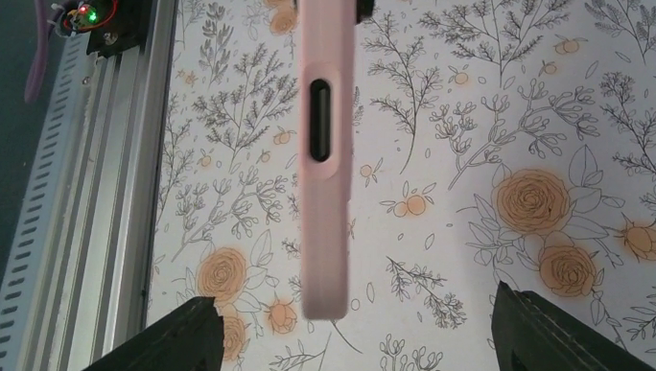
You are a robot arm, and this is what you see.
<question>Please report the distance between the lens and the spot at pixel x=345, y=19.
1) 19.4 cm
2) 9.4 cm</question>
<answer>2)</answer>
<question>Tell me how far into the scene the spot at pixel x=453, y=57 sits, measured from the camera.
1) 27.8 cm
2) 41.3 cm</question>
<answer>1)</answer>
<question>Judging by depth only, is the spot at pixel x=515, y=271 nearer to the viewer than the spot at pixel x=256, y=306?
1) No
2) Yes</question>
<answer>2)</answer>
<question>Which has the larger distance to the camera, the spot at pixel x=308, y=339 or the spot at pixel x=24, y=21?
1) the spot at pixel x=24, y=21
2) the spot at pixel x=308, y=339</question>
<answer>1)</answer>
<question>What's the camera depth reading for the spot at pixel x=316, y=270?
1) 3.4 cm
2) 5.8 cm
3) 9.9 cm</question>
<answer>3)</answer>
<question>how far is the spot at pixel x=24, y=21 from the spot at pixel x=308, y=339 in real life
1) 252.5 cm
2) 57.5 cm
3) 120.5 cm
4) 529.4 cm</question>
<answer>2)</answer>
